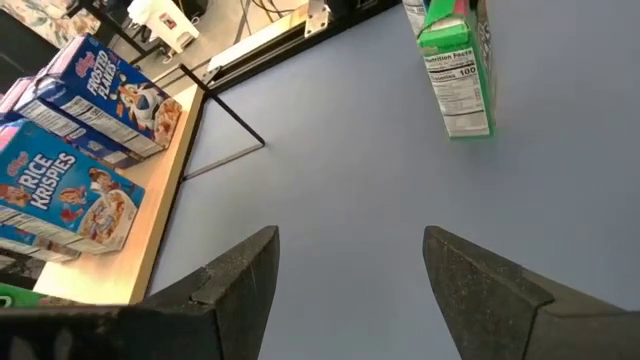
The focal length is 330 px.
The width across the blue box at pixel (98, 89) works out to 3.2 inches.
